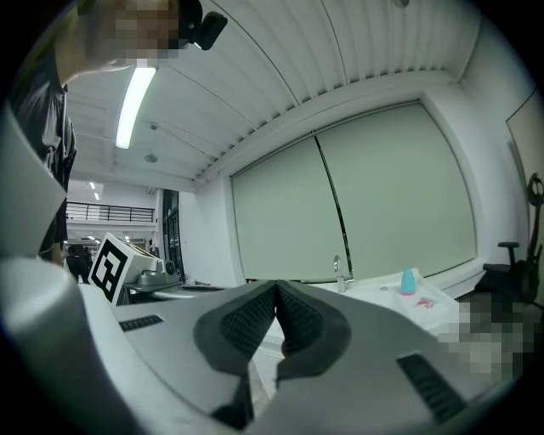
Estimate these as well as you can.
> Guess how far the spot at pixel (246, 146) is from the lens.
The depth is 192.1 centimetres.
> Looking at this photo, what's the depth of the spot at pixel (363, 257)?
About 129.9 centimetres.
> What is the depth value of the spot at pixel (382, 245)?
Estimated at 118.8 centimetres.
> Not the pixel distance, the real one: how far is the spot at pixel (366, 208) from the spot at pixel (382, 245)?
Close to 47.0 centimetres.
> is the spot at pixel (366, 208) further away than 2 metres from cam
No
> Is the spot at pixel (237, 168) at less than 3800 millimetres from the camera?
Yes
